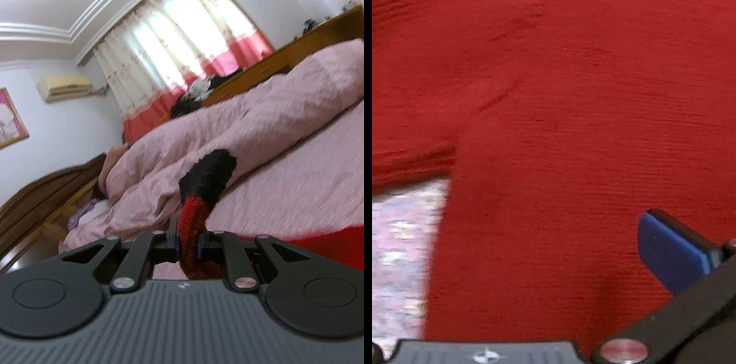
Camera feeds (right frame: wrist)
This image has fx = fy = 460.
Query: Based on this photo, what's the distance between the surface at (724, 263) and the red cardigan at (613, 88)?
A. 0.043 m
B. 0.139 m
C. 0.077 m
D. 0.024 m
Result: B. 0.139 m
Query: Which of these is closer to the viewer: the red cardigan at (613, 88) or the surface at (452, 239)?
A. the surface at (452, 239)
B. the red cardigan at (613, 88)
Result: A. the surface at (452, 239)
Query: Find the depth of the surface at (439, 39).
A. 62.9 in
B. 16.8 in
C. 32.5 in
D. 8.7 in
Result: D. 8.7 in
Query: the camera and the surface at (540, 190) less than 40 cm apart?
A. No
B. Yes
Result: B. Yes
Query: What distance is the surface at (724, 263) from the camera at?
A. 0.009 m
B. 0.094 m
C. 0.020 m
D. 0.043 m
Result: B. 0.094 m
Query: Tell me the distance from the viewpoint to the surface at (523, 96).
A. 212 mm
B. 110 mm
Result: A. 212 mm
